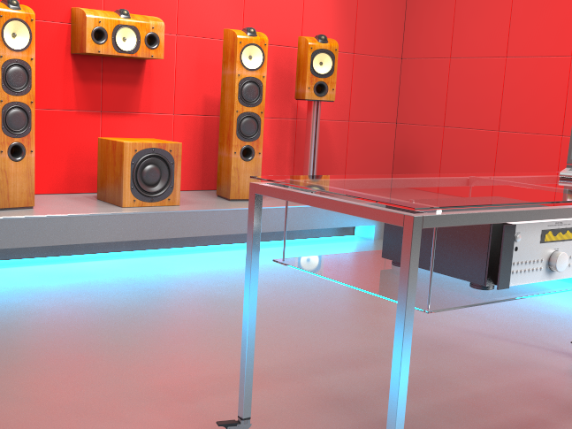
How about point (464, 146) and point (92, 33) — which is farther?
point (464, 146)

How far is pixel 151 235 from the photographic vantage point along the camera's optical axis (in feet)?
13.8

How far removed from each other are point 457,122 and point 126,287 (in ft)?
10.3

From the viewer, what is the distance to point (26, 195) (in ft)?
13.2

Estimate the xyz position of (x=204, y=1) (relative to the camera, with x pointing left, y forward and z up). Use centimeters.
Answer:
(53, 509, 137)

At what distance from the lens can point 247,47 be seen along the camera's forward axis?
4722 millimetres

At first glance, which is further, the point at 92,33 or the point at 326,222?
the point at 326,222

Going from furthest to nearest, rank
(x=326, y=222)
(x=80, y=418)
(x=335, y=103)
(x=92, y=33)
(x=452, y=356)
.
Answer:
1. (x=335, y=103)
2. (x=326, y=222)
3. (x=92, y=33)
4. (x=452, y=356)
5. (x=80, y=418)

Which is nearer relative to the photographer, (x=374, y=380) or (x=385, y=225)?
(x=385, y=225)

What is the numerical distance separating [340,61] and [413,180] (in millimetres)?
3926

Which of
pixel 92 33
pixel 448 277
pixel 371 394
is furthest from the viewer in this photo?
pixel 92 33

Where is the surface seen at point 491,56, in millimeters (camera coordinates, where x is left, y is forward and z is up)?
(-1421, 5512, 1096)

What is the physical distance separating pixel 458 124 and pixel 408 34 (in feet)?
2.88

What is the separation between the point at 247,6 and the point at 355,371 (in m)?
3.34

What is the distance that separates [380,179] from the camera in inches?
79.5

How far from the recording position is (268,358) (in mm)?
2681

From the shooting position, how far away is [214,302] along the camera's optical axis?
337 centimetres

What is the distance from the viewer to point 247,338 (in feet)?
6.37

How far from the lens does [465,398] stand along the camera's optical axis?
2.42 metres

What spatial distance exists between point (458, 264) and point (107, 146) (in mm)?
3004

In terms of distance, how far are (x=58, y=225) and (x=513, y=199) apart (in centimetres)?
272

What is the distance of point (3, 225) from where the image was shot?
3727 mm

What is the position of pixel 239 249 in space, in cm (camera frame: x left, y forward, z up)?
(28, 460, -21)
